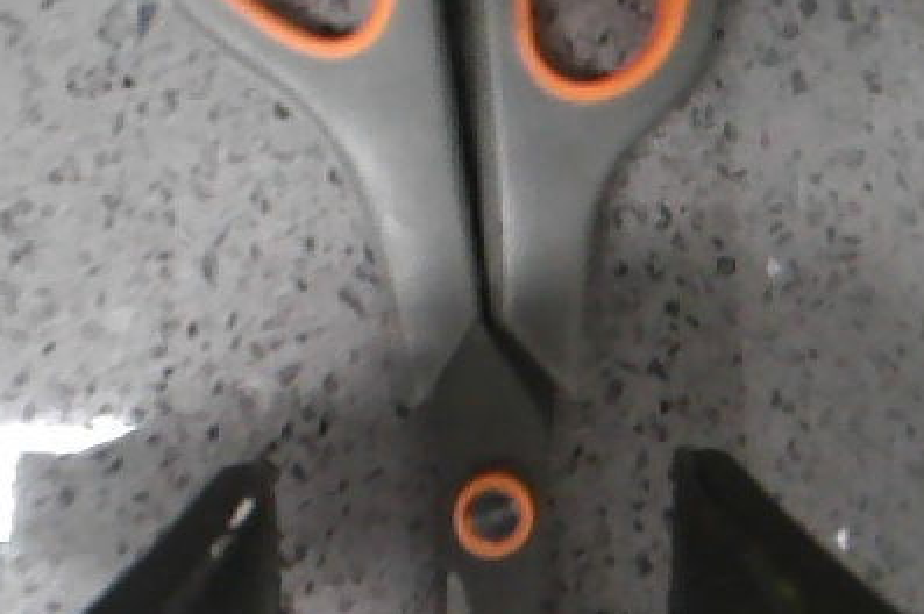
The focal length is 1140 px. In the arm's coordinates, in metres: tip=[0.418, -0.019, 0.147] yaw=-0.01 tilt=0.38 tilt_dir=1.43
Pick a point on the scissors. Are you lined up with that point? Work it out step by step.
Scissors: pixel (478, 152)
Going straight down, the gripper lands at: (463, 471)
Error right in the image ≈ 0.004 m
Error up in the image ≈ 0.044 m
Image right, in the arm's axes = (cos(yaw), sin(yaw)) = (cos(-0.01), sin(-0.01)) = (1.000, -0.010)
Image up, in the arm's axes = (-sin(yaw), cos(yaw)) = (0.010, 1.000)
Move = error right × image right + error up × image up = 0.004 × (1.000, -0.010) + 0.044 × (0.010, 1.000) = (0.004, 0.044) m
Target = tip + move = (0.418, -0.019) + (0.004, 0.044) = (0.422, 0.025) m
Distance to move = √(0.004² + 0.044²) = 0.044 m
Lined up (within 0.02 m)? 0.044 ≥ 0.02, so no
